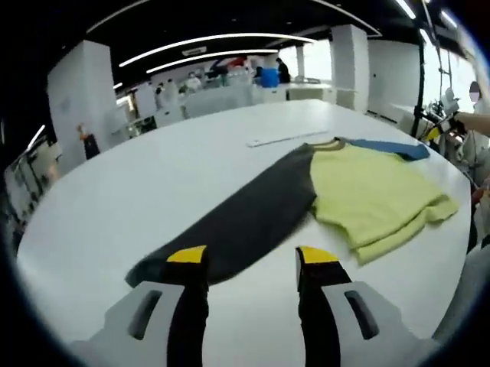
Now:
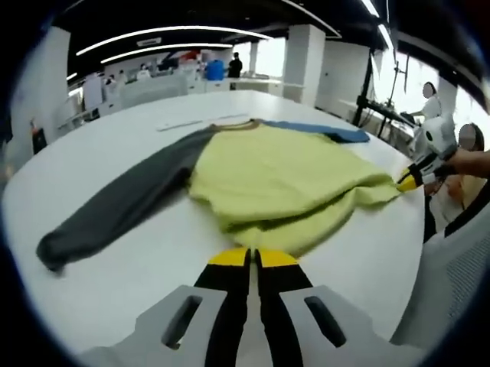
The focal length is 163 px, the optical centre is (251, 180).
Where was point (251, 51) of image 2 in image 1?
[297, 55]
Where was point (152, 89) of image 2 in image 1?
[213, 99]
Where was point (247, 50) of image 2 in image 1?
[293, 55]
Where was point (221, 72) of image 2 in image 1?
[275, 78]
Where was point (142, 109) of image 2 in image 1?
[213, 120]
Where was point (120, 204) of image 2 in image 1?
[247, 227]
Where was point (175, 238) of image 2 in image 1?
hidden
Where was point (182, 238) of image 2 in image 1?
hidden
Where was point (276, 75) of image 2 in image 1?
[326, 78]
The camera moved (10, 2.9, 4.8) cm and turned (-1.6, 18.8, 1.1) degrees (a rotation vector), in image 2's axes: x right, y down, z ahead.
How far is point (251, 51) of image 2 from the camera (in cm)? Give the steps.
In image 1: (297, 55)
Lens distortion: too large to triangulate
Depth by eye: about 444.0 cm
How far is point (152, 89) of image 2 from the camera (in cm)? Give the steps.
In image 1: (213, 99)
Lens distortion: too large to triangulate
Depth by eye: about 78.7 cm
